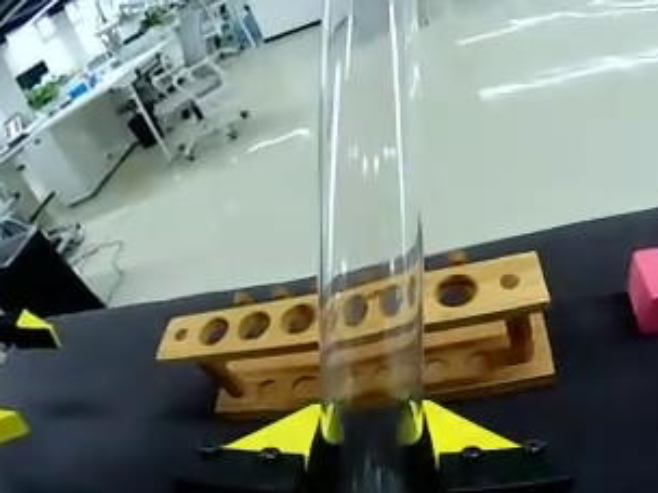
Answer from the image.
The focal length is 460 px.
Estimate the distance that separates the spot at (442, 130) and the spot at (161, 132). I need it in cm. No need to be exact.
From the spot at (442, 130) to the spot at (161, 132) it is 227 cm.
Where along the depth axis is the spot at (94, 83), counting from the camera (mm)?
The depth of the spot at (94, 83) is 3396 mm.
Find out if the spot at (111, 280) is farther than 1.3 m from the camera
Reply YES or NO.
YES
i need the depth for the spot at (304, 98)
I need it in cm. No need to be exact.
The spot at (304, 98) has a depth from the camera of 305 cm.
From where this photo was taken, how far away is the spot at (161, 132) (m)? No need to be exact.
The spot at (161, 132) sits 3.36 m from the camera.
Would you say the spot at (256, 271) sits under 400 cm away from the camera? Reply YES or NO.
YES
